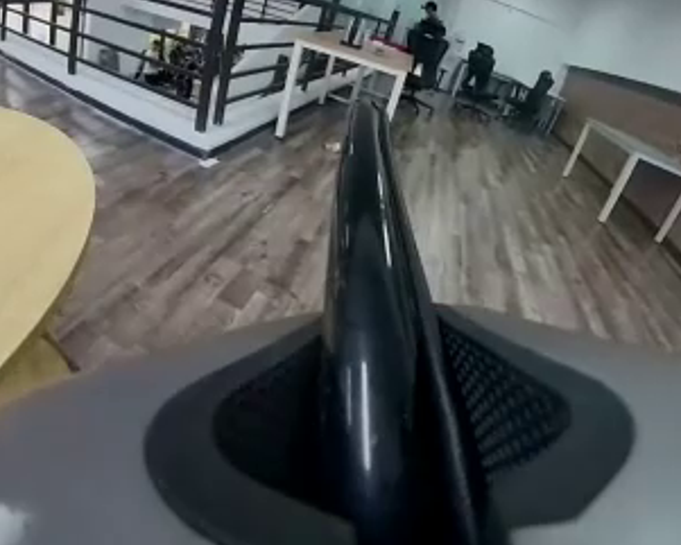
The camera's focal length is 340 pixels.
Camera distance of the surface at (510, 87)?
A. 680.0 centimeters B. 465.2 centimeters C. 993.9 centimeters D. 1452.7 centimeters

B. 465.2 centimeters

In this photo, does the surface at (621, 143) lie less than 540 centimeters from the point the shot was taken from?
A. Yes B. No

A. Yes

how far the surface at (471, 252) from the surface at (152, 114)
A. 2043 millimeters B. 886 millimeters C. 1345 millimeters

A. 2043 millimeters

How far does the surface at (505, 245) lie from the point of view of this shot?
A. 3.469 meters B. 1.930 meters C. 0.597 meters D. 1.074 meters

B. 1.930 meters

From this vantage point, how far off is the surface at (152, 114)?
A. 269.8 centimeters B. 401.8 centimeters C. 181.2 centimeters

C. 181.2 centimeters

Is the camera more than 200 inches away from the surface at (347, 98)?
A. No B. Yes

A. No

